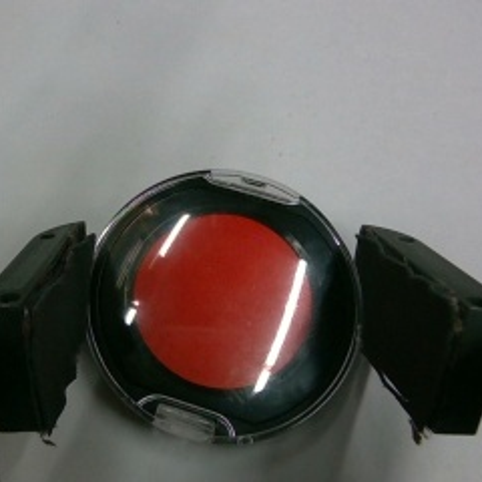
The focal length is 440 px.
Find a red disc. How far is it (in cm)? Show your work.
Position in the image: (219, 310)
Edges: (159, 237), (286, 364)
Apparent size = sqrt((286 - 159)**2 + (364 - 237)**2) = 180 px
True size ~ 3.6 cm
Distance from the camera = focal length * true size / apparent size = 440 * 3.6 / 180 = 8.8 cm
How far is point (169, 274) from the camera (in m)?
0.09
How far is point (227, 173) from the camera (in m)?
0.10
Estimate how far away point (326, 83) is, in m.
0.13
